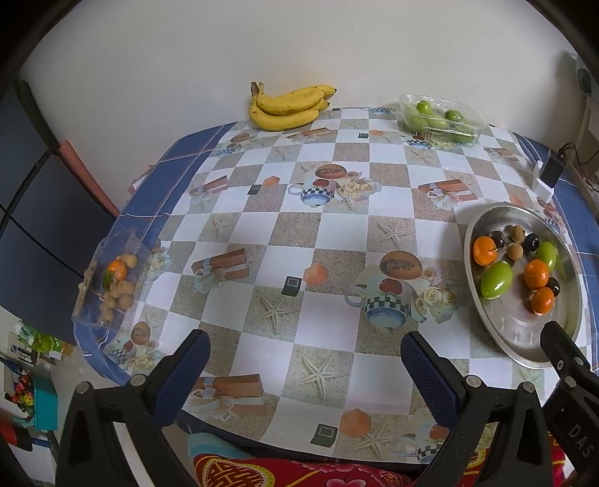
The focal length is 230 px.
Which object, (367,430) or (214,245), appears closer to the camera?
(367,430)

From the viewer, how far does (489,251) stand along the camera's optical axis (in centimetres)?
20.6

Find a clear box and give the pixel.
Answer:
(112, 281)

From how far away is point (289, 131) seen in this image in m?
0.463

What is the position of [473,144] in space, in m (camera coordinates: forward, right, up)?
(0.337, 0.357, 0.252)

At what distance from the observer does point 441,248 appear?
0.256m

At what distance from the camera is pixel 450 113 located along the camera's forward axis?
35.6 cm

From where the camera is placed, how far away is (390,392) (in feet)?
0.625

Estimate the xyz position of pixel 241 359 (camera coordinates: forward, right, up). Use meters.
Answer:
(0.240, -0.070, -0.108)

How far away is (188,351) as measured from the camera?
8.3 centimetres

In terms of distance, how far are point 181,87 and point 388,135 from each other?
61.7 cm

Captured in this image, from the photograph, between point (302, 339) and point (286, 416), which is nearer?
point (286, 416)

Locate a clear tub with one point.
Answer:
[440,118]

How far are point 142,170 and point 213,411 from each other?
3.430 feet

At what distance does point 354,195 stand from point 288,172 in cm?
12.9

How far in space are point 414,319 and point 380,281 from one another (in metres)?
0.059

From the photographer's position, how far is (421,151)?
13.75 inches

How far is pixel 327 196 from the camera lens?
33.5cm

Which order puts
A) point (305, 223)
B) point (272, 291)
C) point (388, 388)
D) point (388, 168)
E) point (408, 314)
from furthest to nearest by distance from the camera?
point (388, 168), point (305, 223), point (272, 291), point (408, 314), point (388, 388)
